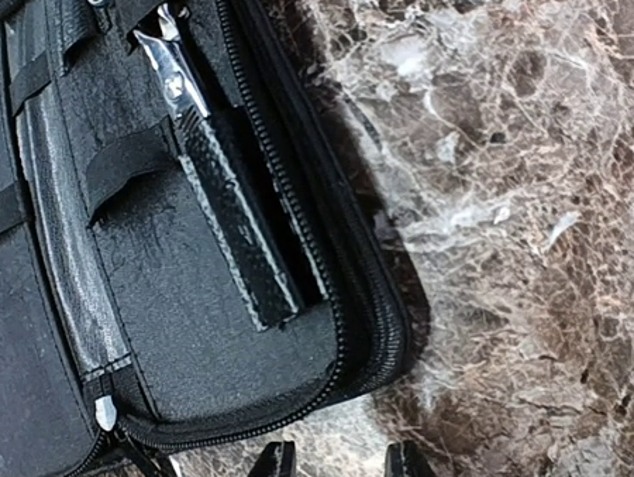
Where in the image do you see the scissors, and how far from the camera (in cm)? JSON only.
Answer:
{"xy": [176, 74], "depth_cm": 12.6}

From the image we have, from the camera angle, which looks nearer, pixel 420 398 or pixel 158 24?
pixel 420 398

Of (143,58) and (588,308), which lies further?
(143,58)

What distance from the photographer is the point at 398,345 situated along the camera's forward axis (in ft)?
0.332

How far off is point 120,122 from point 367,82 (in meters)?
0.084

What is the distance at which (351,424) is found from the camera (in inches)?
4.60

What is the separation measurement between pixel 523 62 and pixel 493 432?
8.3cm

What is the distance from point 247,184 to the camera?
116 mm

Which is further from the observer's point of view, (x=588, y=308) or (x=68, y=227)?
(x=68, y=227)

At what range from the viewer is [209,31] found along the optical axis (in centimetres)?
12.5

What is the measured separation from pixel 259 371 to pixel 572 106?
0.098 m

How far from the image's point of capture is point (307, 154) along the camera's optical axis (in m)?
0.110

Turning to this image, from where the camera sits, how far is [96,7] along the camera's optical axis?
0.500 ft

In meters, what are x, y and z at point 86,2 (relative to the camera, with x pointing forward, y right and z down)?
(0.154, -0.088, -0.088)

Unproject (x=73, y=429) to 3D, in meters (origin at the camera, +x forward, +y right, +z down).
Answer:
(0.151, -0.088, 0.070)

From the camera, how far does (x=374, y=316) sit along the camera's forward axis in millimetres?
102

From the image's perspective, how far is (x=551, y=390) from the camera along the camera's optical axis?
93 millimetres

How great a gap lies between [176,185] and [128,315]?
0.046 m
